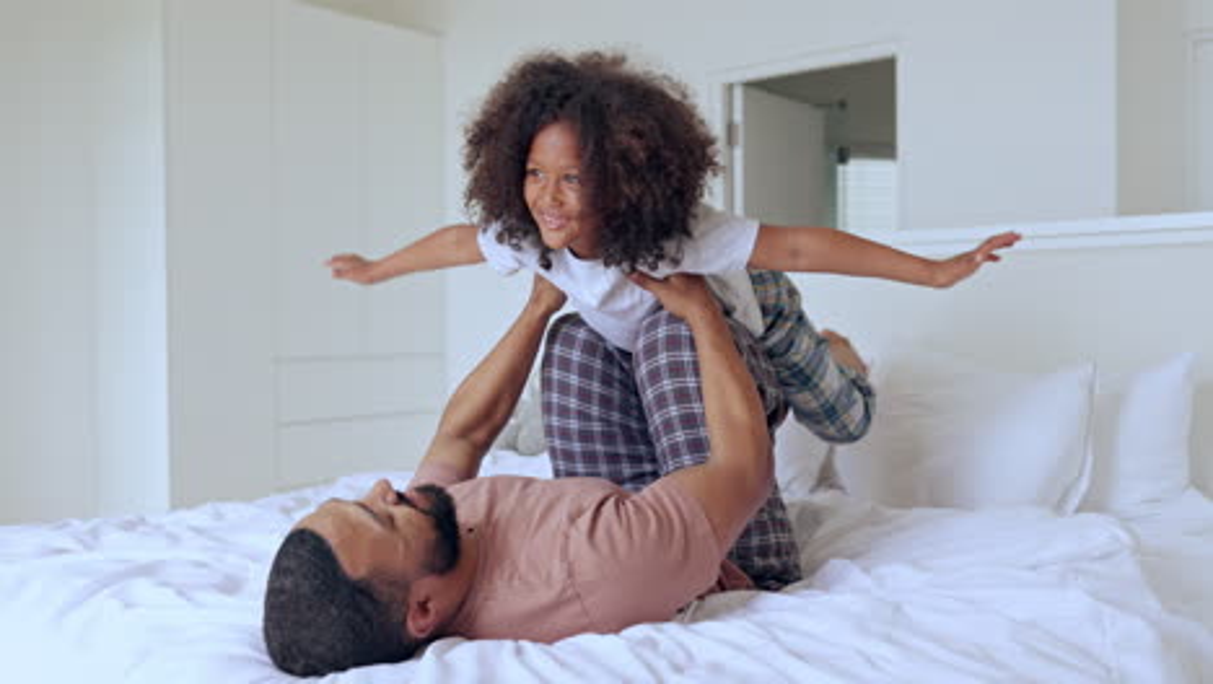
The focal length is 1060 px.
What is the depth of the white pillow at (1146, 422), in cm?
227.7
